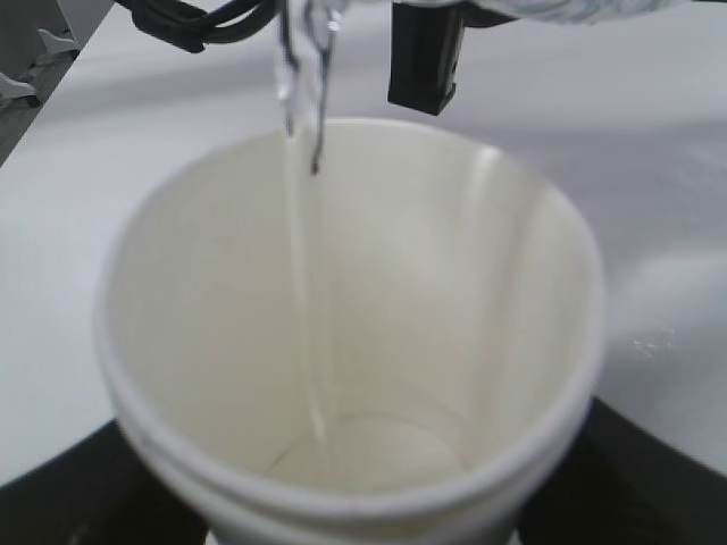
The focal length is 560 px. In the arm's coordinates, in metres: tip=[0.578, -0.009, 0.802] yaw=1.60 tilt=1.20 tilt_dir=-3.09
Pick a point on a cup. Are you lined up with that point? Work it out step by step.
Cup: at (425, 425)
Where the gripper would land, going straight down: (370, 457)
Gap right in the image ≈ 0.016 m
Gap up in the image ≈ 0.008 m
Image right, in the arm's axes = (cos(yaw), sin(yaw)) = (cos(1.60), sin(1.60)) = (-0.029, 1.000)
Image up, in the arm's axes = (-sin(yaw), cos(yaw)) = (-1.000, -0.029)
Move = gap right · image right + gap up · image up = 0.016 · (-0.029, 1.000) + 0.008 · (-1.000, -0.029) = (-0.008, 0.016) m
Goal = tip + move = (0.578, -0.009) + (-0.008, 0.016) = (0.570, 0.007) m
Distance to move = √((-0.008)² + 0.016²) = 0.018 m
Lined up (within 0.02 m)? 0.018 < 0.02, so yes
